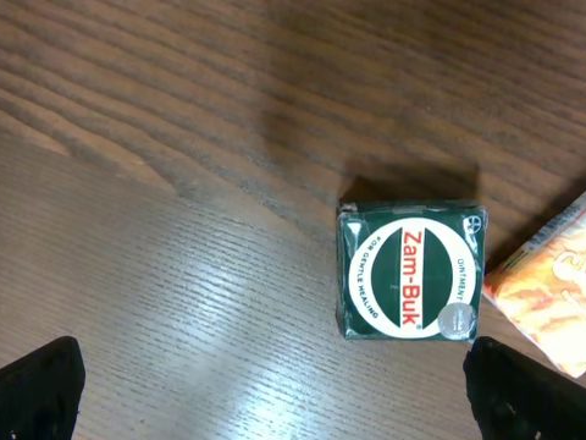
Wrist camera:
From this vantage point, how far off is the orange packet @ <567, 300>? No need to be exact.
About 17 cm.

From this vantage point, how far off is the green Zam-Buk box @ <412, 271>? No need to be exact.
About 18 cm.

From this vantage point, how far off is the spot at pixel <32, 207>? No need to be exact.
About 21 cm.

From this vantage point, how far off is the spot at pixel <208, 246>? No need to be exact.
About 21 cm.

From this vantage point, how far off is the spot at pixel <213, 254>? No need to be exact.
About 21 cm.

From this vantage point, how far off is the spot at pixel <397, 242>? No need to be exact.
About 18 cm.

